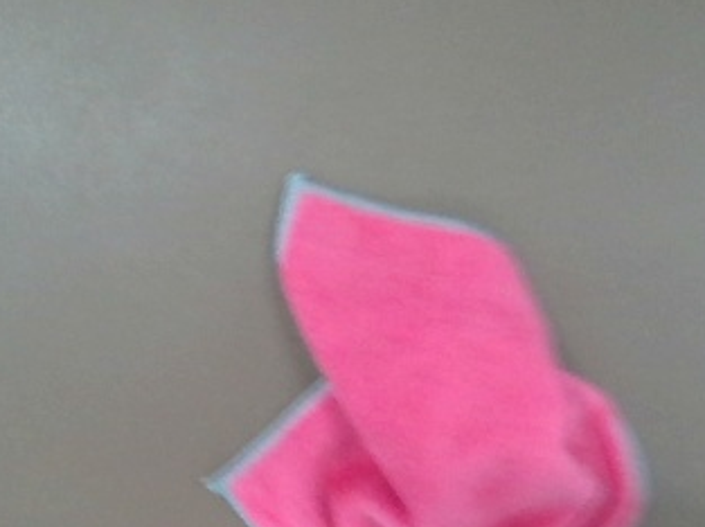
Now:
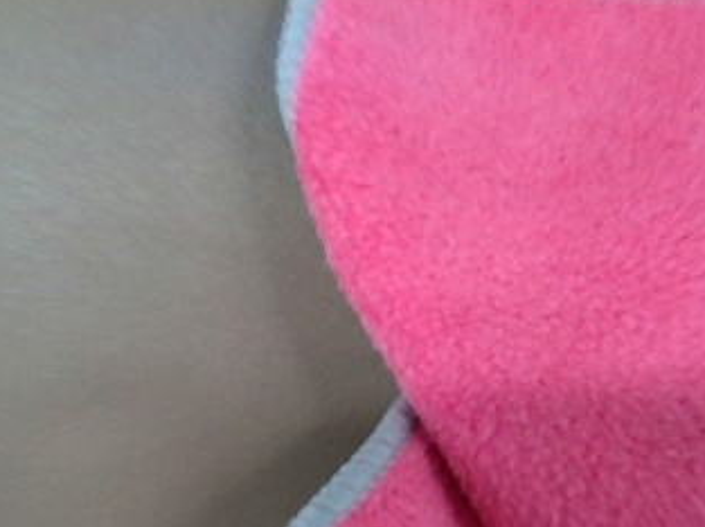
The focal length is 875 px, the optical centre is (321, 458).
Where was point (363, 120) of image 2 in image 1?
[307, 241]
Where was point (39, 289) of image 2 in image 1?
[167, 279]
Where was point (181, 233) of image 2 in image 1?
[229, 267]
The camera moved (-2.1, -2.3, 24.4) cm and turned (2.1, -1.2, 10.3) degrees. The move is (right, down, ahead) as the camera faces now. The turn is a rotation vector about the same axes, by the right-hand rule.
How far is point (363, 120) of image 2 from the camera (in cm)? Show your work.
Match in image 1: (307, 241)
Lens distortion: small
Corrected for the turn = (307, 241) rotated by (-2.1, 1.2, -10.3) degrees = (290, 279)
Shift in y = 279 - 120 = 159 px
Pixels from centre = 279 - 458 = -179 px
Depth = (focal length * move down - pixels from centre * move ahead) / shift = (875 * (-2.3) - (-179) * 24.4) / 159 = (-2012.5 - (-4367.6)) / 159 = 2355.1 / 159 = 14.8 cm
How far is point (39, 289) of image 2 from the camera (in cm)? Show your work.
Match in image 1: (167, 279)
Lens distortion: small
Corrected for the turn = (167, 279) rotated by (-2.1, 1.2, -10.3) degrees = (160, 341)
Shift in x = 160 - 39 = 121 px
Pixels from centre = 160 - 321 = -161 px
Depth = (focal length * move right - pixels from centre * move ahead) / shift = (875 * (-2.1) - (-161) * 24.4) / 121 = (-1837.5 - (-3928.4)) / 121 = 2090.9 / 121 = 17.3 cm
